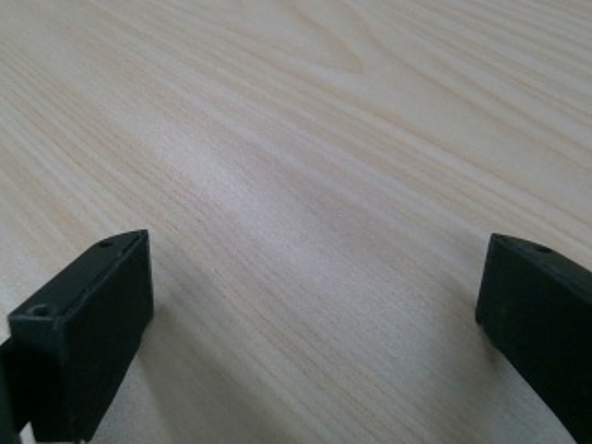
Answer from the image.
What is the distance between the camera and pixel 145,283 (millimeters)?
roughly 82 mm
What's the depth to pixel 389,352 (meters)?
roughly 0.100 m
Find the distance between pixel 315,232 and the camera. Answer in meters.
roughly 0.115 m
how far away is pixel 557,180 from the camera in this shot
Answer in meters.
roughly 0.127 m
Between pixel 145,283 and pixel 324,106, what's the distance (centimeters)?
roughly 8.7 cm
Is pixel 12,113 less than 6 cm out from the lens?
nope
